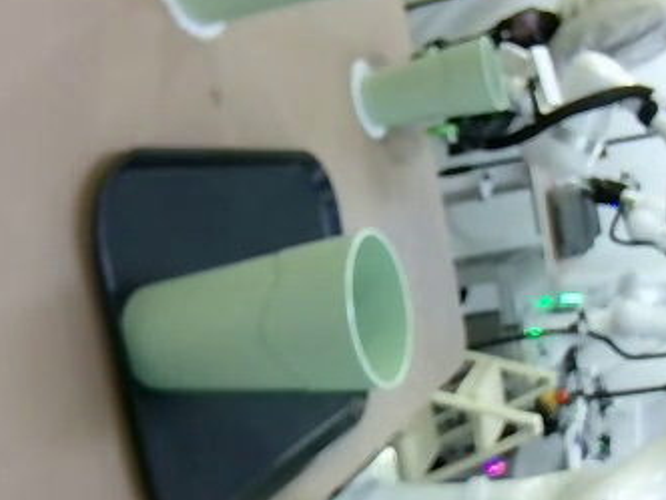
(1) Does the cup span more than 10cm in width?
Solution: No.
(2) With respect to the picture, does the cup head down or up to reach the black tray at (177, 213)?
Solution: up
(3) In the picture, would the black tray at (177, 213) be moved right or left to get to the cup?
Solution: right
